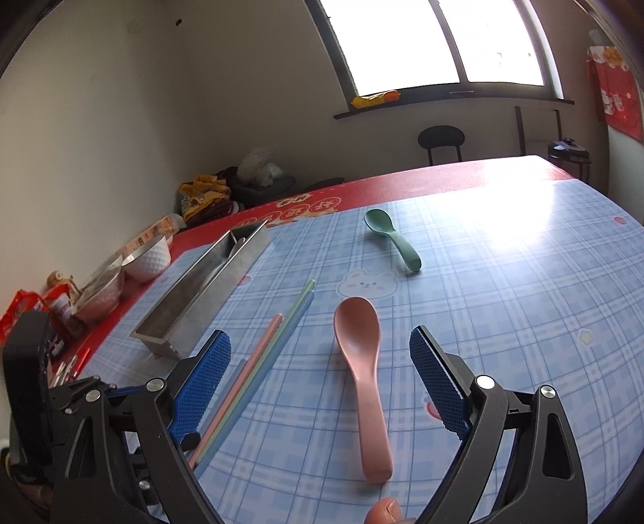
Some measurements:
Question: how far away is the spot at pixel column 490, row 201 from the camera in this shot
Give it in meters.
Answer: 0.314 meters

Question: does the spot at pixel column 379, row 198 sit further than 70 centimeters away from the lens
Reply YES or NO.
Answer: NO

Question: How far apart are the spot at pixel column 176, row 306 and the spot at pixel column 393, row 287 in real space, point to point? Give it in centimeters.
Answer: 30.1 centimeters

